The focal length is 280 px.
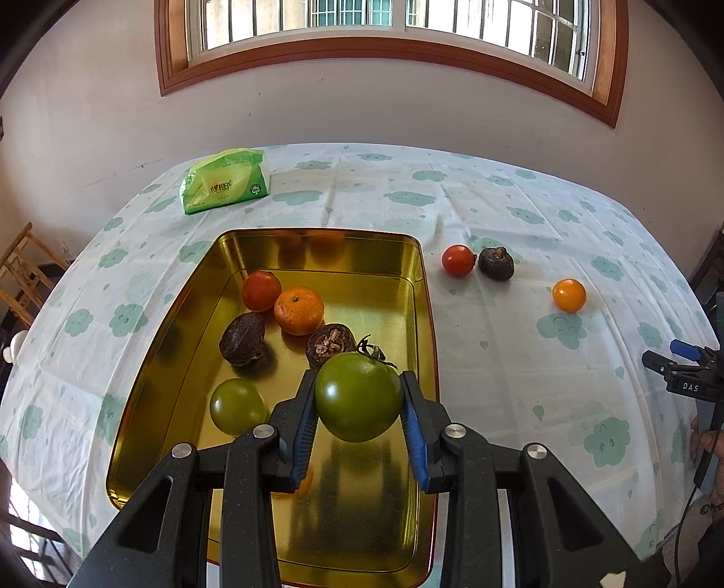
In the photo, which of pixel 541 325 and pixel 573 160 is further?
pixel 573 160

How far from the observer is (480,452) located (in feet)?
0.21

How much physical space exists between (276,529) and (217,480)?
99 millimetres

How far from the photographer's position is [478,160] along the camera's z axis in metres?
0.51

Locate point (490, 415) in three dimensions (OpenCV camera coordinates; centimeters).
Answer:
(9.1, 7.6, 16.9)

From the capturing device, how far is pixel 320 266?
25.0 centimetres

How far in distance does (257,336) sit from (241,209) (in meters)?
0.24

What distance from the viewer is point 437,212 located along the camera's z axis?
1.112ft

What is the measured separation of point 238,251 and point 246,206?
15.0cm

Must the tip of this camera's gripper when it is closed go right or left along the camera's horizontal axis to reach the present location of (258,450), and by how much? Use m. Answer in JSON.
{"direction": "left", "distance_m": 0.028}

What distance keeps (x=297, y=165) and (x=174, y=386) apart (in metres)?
0.42

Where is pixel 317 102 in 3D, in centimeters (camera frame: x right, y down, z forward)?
(-12.0, -58.0, 62.8)

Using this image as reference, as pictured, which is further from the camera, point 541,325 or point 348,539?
point 541,325

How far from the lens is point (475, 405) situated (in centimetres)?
17.5

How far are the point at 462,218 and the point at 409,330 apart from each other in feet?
0.66

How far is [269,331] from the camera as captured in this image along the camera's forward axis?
8.41 inches

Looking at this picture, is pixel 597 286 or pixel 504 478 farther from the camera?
pixel 597 286

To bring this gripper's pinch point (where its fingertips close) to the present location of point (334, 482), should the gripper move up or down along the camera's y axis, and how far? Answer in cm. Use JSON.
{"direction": "down", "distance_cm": 7.0}

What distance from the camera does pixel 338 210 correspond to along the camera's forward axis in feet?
1.11

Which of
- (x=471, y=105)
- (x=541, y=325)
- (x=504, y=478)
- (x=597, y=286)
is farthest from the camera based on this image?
(x=471, y=105)

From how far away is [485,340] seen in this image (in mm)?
211

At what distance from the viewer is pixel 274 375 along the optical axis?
0.19m

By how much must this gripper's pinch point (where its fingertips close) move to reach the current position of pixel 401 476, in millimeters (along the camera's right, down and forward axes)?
(25, 68, 15)

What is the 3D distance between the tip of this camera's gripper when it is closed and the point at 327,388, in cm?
3.4

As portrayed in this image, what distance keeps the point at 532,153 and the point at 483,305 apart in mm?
780

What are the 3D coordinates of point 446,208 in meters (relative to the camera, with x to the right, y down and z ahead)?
(0.117, -0.133, 0.347)

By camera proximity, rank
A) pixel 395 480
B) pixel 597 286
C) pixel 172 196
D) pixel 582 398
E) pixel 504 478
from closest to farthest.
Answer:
1. pixel 504 478
2. pixel 395 480
3. pixel 582 398
4. pixel 597 286
5. pixel 172 196
